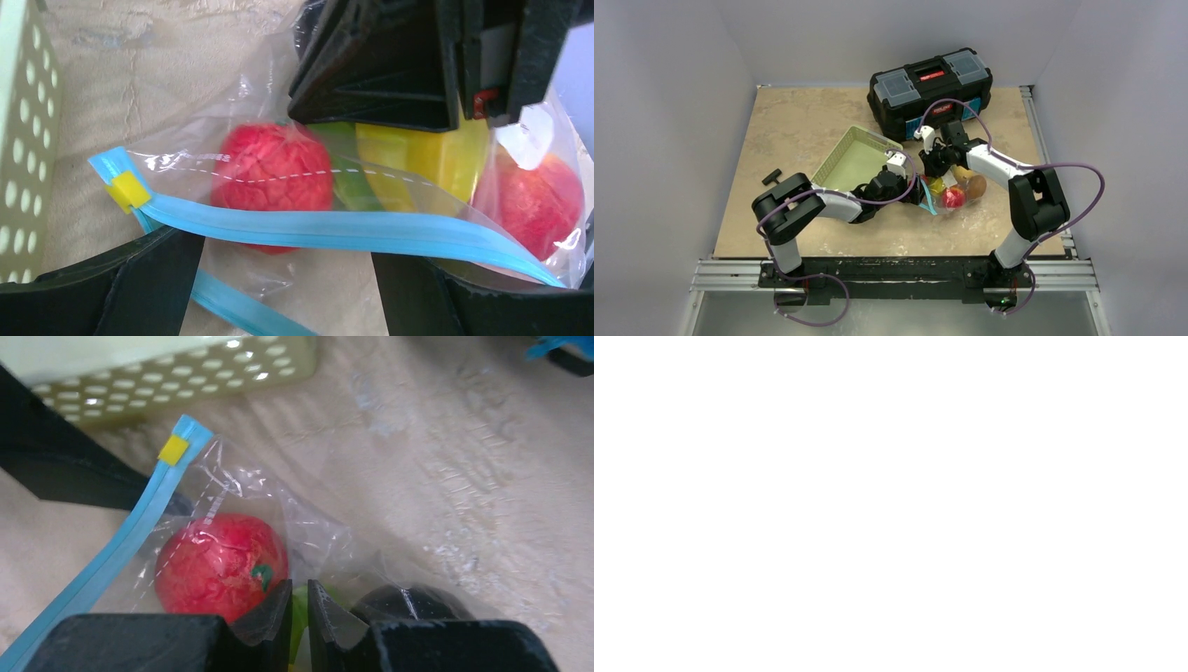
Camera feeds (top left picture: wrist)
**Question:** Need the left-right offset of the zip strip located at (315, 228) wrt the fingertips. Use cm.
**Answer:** right: 1.2

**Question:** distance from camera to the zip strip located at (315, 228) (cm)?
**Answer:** 9.6

